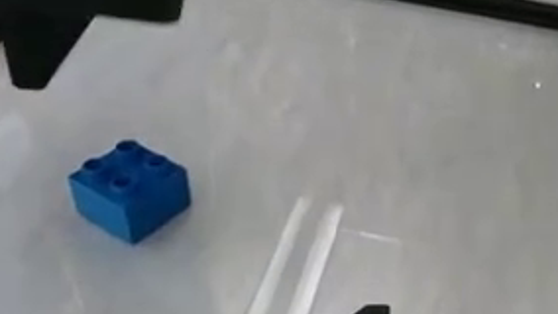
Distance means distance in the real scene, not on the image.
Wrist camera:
The distance separating the spot at (407, 267) and the spot at (224, 118) is roughly 130 mm.
Going straight from the spot at (358, 52) to the spot at (539, 154) covers 132 mm.
The distance between the camera and the spot at (539, 154) comes out to 308 mm.
From where the picture was taken, the spot at (55, 313) is about 238 mm away.
From the lens, the spot at (224, 118) is about 333 mm away.
